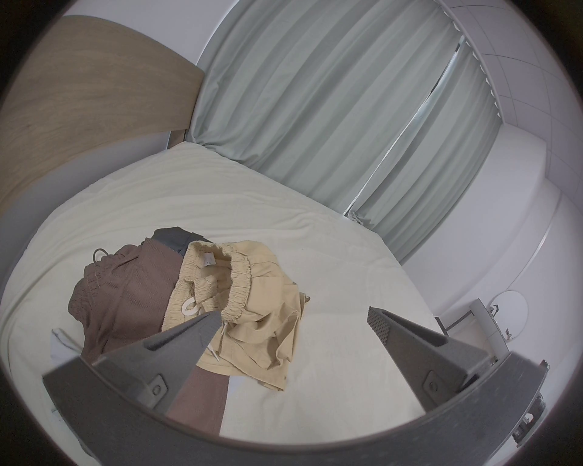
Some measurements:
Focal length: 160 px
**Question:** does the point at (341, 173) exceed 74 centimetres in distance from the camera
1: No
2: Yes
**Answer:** 2

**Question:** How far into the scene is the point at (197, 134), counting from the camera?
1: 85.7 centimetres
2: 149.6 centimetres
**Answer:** 1

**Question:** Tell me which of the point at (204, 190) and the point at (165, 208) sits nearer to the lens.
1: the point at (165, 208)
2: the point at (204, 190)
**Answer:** 1

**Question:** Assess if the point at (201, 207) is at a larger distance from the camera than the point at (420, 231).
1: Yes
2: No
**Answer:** 2

